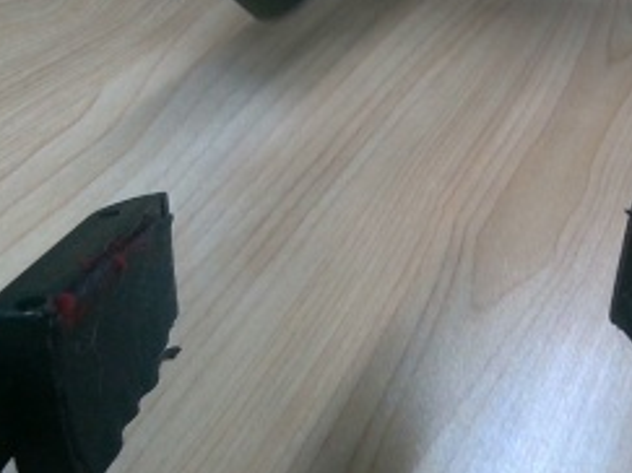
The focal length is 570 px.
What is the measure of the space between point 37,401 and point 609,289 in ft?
0.51

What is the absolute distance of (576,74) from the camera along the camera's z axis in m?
0.21

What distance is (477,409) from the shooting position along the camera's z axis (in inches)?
5.63

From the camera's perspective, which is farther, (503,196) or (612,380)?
(503,196)

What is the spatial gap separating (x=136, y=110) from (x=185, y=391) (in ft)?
0.29

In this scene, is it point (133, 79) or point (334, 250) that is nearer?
point (334, 250)

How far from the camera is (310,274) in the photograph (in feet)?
0.51

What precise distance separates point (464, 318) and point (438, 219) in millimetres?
31

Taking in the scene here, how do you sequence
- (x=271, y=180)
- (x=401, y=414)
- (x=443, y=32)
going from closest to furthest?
(x=401, y=414) → (x=271, y=180) → (x=443, y=32)

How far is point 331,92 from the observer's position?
0.617ft

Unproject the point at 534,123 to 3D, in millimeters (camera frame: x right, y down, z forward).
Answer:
(77, -40, 193)

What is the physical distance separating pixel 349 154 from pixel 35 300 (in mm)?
123

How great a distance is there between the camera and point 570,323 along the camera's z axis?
15.7 cm

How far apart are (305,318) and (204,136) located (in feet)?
0.21

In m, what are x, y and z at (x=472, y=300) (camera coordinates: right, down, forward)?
(0.044, 0.018, 0.157)

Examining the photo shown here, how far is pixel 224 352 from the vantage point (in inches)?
5.63

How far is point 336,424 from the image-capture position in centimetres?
13.8

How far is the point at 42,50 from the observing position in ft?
0.60

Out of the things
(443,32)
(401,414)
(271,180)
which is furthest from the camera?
(443,32)

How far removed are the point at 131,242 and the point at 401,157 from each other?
113 millimetres

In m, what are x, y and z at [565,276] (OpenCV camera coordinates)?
(0.074, 0.012, 0.164)

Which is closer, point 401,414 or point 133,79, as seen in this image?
point 401,414

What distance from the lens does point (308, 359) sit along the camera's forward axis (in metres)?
0.14
